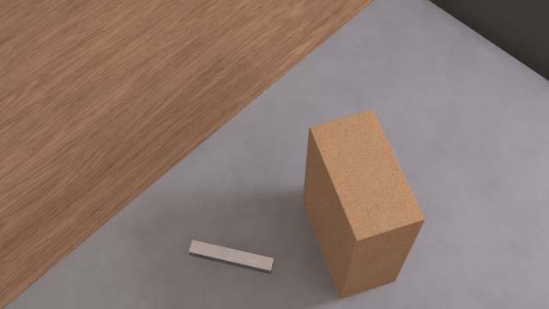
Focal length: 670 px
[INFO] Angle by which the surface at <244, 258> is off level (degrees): 0 deg
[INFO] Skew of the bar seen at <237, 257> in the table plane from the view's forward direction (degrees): 76 deg
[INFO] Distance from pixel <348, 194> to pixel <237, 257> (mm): 262 mm
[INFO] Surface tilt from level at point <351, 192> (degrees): 0 deg
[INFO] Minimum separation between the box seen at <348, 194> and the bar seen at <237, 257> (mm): 75 mm
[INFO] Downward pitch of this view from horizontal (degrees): 61 deg
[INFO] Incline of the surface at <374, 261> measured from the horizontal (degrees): 90 deg
